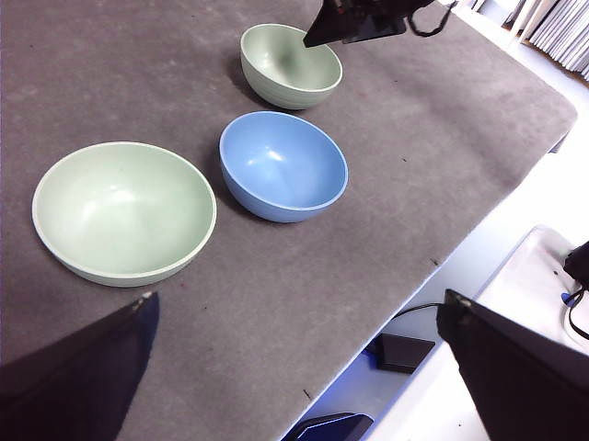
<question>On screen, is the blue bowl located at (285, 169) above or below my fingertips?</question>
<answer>The blue bowl located at (285, 169) appears above the fingertips in the frame.</answer>
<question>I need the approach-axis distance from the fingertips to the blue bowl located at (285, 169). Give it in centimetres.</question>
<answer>The blue bowl is 36.0 centimetres ahead.</answer>
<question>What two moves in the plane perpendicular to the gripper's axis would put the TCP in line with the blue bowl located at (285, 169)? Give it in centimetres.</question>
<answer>Shift 1.8 centimetres to the left and 4.1 centimetres down.</answer>
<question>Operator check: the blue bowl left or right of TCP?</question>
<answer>That's left.</answer>
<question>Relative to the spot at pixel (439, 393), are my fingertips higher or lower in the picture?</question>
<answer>In the picture, the fingertips appear higher than the spot at pixel (439, 393).</answer>
